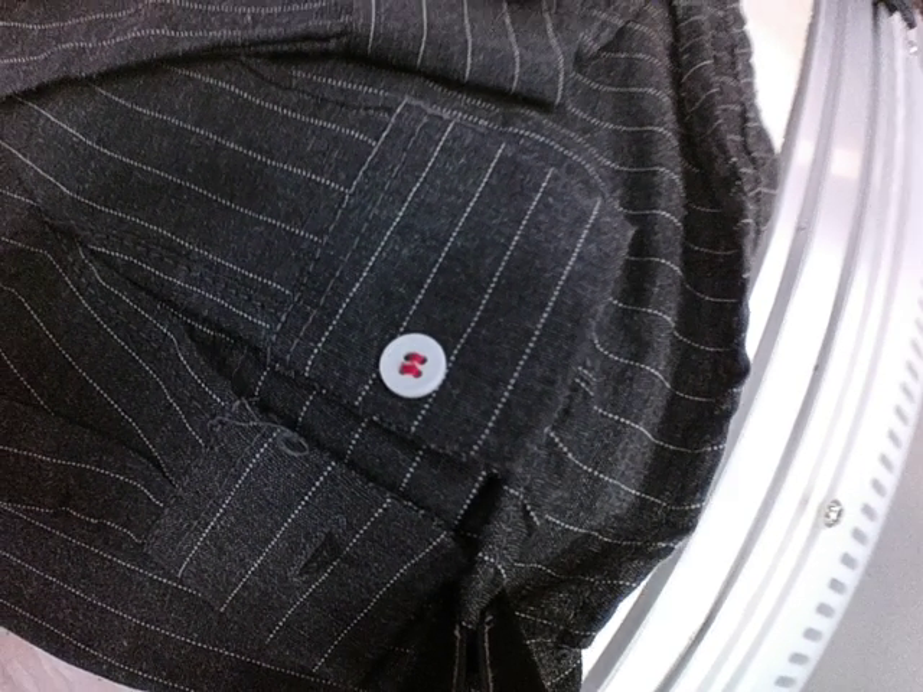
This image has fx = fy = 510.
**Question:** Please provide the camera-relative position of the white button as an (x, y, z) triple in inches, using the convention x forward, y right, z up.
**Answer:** [4.1, -0.4, -0.2]

